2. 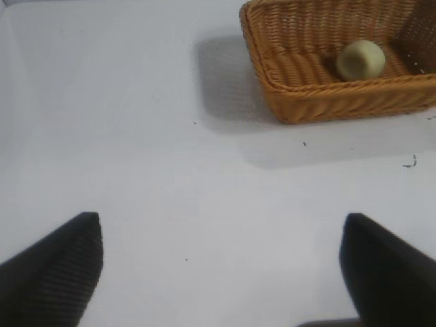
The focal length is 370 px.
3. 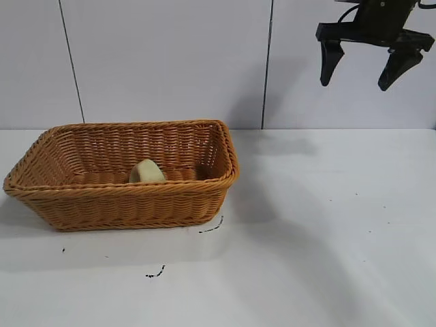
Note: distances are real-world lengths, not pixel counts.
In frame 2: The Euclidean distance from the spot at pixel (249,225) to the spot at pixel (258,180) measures 5.3 centimetres.
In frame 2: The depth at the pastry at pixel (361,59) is 42.9 centimetres.
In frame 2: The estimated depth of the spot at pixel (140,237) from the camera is 35.4 centimetres.
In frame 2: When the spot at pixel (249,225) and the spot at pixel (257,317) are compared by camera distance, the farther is the spot at pixel (249,225).
